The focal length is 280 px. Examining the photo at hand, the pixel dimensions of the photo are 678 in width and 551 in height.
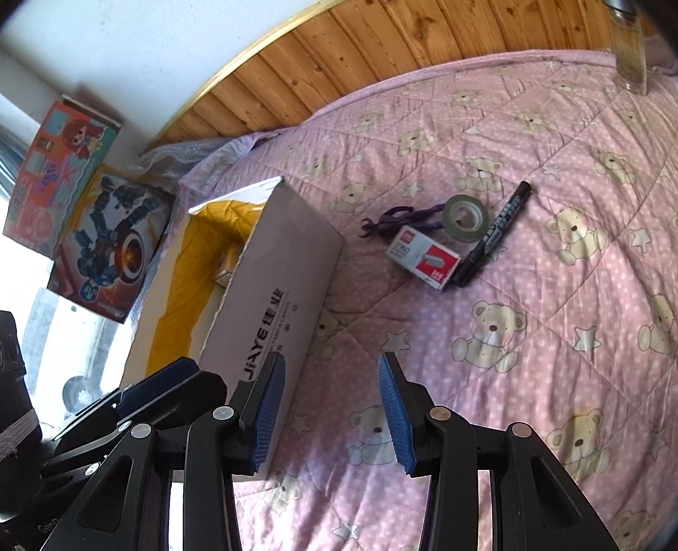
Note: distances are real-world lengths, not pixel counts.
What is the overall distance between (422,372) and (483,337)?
6.0 cm

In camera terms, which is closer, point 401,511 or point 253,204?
point 401,511

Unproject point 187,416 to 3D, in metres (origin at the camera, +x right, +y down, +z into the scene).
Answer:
(-0.063, 0.058, 0.095)

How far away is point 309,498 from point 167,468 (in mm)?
219

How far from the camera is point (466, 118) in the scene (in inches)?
12.99

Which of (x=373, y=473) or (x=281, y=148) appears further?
(x=281, y=148)

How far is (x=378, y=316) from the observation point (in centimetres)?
27.4

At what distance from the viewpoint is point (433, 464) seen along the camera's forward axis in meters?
0.062

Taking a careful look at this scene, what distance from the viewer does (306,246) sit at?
0.942ft

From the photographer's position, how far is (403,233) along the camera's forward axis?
27.6 cm

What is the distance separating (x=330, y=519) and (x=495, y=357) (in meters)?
0.209

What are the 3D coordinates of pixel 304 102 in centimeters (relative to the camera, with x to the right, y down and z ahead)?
(-7.5, -39.8, 56.0)

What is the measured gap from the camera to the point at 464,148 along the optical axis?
307 mm

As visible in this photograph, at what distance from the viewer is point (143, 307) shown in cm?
33.7

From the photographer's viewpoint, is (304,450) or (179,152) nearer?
(304,450)

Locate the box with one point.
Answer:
(281,276)

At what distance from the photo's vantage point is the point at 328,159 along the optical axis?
45.7 cm

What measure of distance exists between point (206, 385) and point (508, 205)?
28.0 cm
